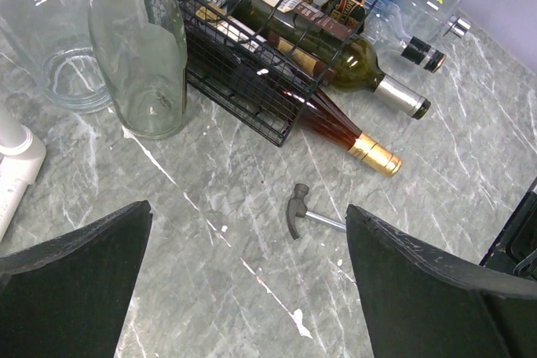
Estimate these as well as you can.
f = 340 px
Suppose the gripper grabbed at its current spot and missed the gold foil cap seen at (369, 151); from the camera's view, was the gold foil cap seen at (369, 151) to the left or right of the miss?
right
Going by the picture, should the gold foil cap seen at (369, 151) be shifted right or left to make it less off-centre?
left
